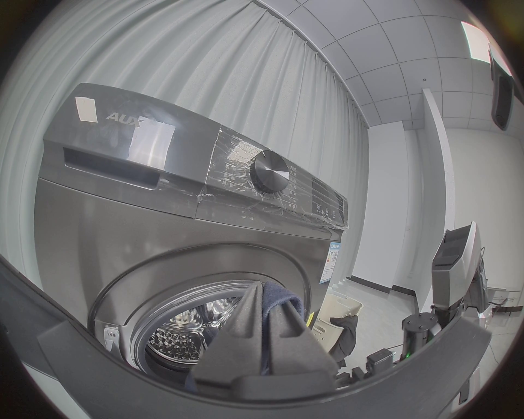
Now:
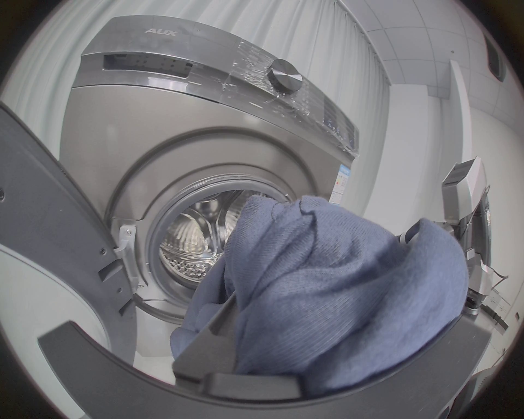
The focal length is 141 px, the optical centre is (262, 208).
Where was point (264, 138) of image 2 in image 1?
[248, 245]
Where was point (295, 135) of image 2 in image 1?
[282, 234]
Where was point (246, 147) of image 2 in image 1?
[229, 256]
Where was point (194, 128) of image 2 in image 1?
[170, 248]
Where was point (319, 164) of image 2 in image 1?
[309, 252]
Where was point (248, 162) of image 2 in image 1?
[232, 270]
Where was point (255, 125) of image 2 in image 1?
[238, 235]
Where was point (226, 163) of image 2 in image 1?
[208, 275]
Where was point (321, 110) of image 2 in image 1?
[309, 198]
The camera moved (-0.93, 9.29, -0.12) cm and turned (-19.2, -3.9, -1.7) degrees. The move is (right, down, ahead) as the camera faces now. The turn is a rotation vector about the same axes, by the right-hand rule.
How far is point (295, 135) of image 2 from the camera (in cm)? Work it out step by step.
Match in image 1: (282, 234)
Lens distortion: too large to triangulate
Estimated depth ≈ 22.6 cm
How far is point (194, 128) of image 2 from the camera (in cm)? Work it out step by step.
Match in image 1: (170, 248)
Lens distortion: too large to triangulate
Estimated depth ≈ 15.2 cm
